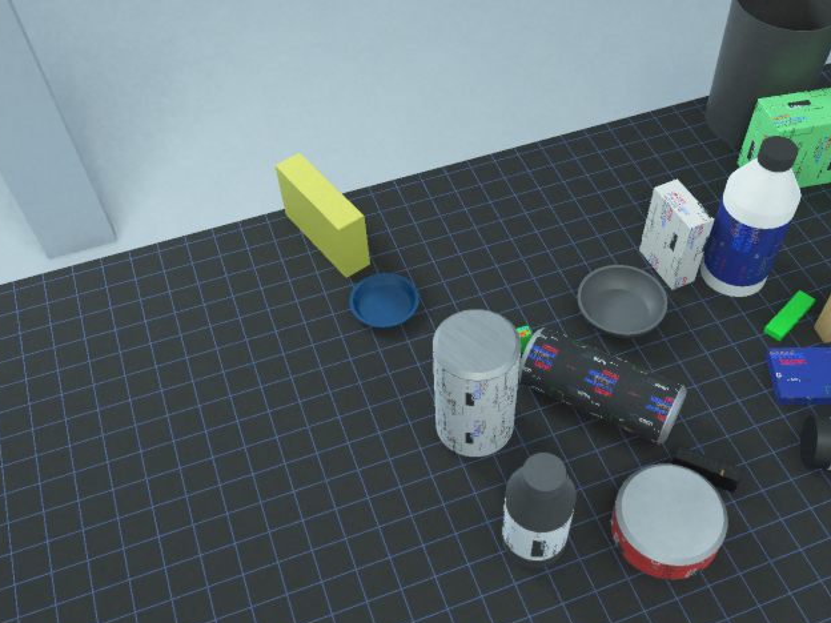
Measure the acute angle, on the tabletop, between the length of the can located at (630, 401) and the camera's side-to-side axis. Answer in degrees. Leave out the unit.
30
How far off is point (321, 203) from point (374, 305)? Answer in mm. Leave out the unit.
106
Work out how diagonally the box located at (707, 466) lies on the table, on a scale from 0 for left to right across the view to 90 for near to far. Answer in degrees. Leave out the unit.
26
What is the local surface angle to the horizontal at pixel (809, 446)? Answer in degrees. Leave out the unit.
90
